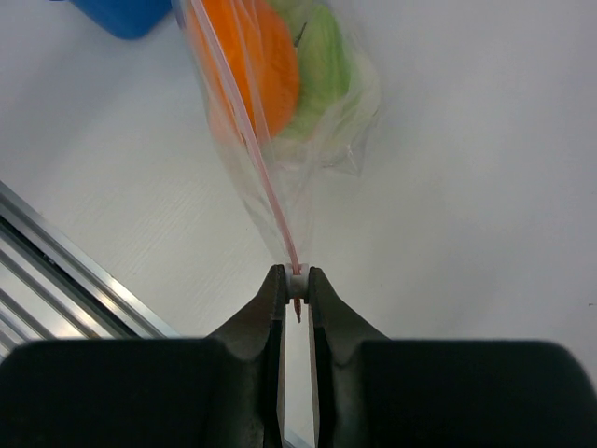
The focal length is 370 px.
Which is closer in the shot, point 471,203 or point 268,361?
point 268,361

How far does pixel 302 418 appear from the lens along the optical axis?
36.6 cm

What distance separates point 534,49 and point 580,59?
0.051 m

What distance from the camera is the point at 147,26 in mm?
376

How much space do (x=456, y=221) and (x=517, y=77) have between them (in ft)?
0.558

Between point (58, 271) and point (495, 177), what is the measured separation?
1.537ft

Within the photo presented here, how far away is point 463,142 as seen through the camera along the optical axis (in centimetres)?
38.3

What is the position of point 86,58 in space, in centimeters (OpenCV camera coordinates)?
(-23.4, -18.4, 39.1)

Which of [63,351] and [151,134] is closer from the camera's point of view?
[63,351]

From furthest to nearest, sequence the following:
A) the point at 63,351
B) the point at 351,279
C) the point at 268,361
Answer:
the point at 351,279
the point at 268,361
the point at 63,351

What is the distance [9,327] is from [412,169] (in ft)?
1.473

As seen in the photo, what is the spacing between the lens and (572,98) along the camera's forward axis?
38.6cm

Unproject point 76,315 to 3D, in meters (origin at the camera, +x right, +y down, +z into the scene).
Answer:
(-0.233, 0.091, 0.374)

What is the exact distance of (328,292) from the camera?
4.49 inches

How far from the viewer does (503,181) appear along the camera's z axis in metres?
0.380

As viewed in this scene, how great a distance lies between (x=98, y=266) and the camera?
377 millimetres

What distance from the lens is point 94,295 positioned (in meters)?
0.376

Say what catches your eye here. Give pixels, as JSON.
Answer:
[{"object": "zipper", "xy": [257, 153]}]
